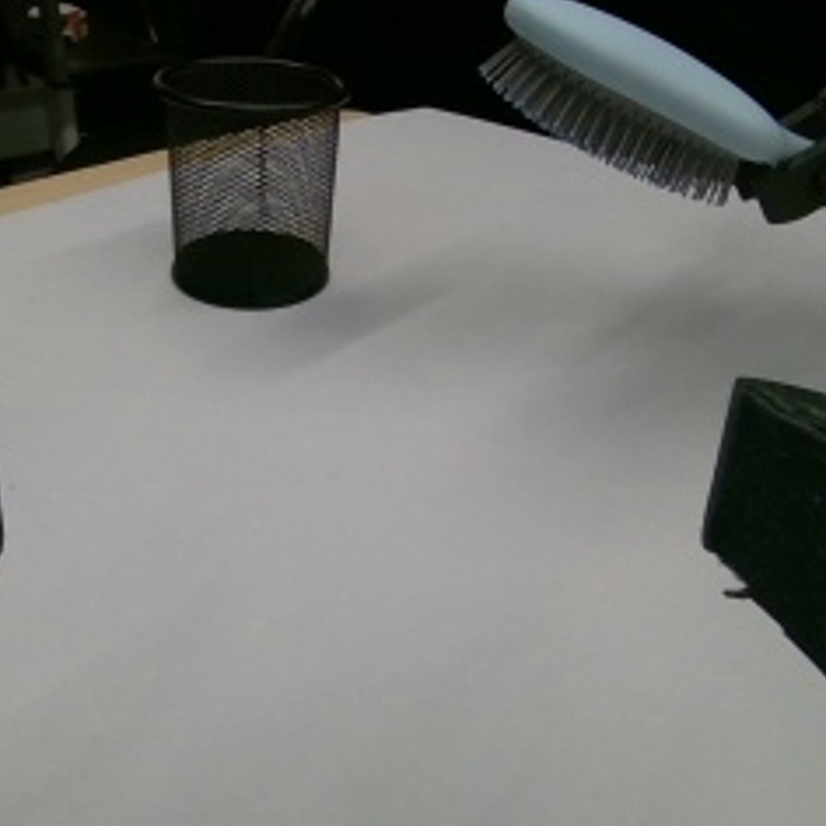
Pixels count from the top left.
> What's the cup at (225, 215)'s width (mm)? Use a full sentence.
To grasp the cup at (225, 215), the gripper must open about 75 millimetres.
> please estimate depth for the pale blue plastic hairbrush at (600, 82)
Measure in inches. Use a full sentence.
In this image, the depth of the pale blue plastic hairbrush at (600, 82) is roughly 11.1 inches.
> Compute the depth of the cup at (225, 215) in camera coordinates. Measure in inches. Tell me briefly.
The cup at (225, 215) sits 13.6 inches from the camera.
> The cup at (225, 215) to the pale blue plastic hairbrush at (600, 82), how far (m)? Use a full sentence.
distance from the cup at (225, 215) to the pale blue plastic hairbrush at (600, 82) is roughly 0.163 metres
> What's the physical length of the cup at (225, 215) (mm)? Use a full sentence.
Measured along its longest side, the cup at (225, 215) is about 126 millimetres.
